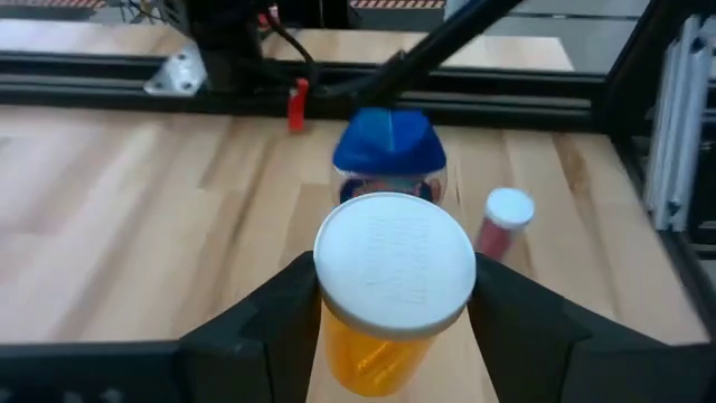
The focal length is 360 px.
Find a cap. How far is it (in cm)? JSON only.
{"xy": [394, 255], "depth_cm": 9.8}
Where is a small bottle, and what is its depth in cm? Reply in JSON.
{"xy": [388, 155], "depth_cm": 19.9}
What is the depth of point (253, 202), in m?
0.287
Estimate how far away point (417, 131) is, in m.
0.199
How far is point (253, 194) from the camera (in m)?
0.292
